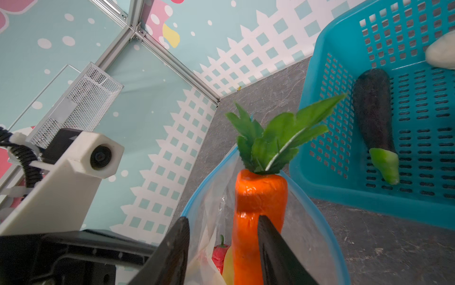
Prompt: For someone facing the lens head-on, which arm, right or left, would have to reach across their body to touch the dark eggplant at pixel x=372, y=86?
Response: right

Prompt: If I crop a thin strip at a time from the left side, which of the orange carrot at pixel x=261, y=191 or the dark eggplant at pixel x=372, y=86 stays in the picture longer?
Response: the dark eggplant

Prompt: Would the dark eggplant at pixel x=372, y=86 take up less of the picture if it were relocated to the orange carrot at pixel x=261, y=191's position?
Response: no

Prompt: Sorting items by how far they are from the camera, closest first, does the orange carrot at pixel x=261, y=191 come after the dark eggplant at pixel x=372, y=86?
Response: no

